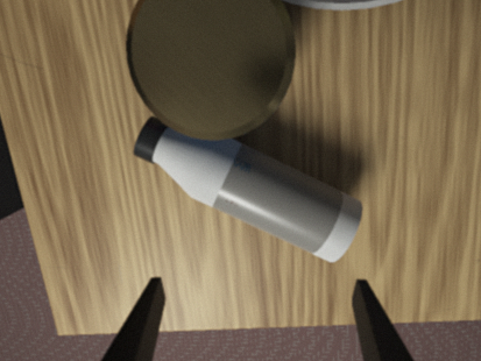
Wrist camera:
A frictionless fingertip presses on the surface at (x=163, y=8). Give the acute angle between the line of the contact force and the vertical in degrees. 0°
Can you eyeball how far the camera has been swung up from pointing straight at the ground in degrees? 15°
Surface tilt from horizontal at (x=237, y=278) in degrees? 0°
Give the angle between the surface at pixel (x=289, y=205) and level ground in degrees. 15°
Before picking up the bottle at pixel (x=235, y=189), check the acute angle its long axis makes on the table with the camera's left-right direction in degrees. 25°
